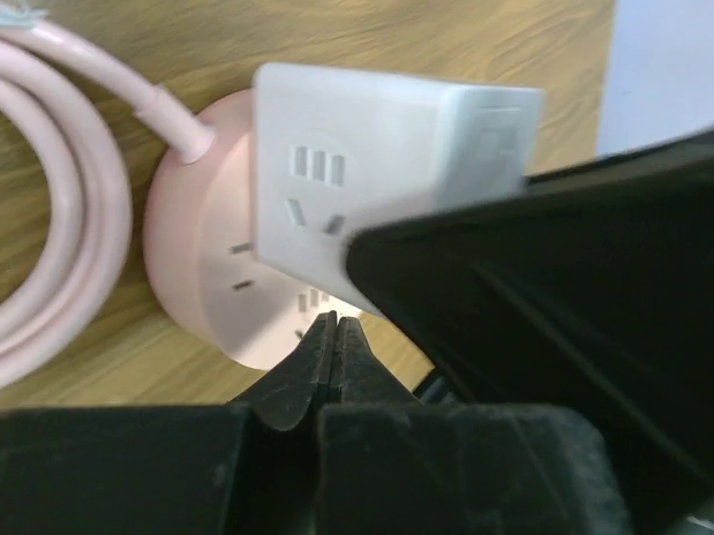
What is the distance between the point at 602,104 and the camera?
50.8 cm

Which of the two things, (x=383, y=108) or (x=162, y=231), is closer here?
(x=383, y=108)

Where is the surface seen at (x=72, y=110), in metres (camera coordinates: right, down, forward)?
(-0.071, -0.039, 0.112)

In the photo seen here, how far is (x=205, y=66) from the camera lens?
148 millimetres

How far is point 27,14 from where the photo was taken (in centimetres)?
10.6

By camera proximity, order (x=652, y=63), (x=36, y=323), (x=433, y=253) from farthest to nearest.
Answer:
1. (x=652, y=63)
2. (x=36, y=323)
3. (x=433, y=253)

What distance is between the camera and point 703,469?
0.201ft

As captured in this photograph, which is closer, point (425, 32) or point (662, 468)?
point (662, 468)

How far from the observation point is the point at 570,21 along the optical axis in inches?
13.93

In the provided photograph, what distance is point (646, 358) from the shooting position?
0.224 ft

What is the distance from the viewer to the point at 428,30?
8.95 inches

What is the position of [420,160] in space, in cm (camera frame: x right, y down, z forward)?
(1.4, -2.3, 9.9)

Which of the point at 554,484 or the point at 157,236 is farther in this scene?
the point at 157,236

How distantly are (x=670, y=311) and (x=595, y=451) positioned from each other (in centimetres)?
4.4

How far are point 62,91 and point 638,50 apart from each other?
531 millimetres

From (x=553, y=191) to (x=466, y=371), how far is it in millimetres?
39

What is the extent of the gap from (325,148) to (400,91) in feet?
0.081

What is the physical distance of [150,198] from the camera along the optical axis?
0.141 metres

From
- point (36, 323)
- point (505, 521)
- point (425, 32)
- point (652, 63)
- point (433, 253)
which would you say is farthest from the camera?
point (652, 63)

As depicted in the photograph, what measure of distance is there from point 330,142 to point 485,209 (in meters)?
0.047

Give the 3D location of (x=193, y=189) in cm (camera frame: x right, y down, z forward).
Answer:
(-4.6, -2.2, 12.7)

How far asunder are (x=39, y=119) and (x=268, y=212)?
0.060 m

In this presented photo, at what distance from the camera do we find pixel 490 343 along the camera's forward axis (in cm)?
8.6
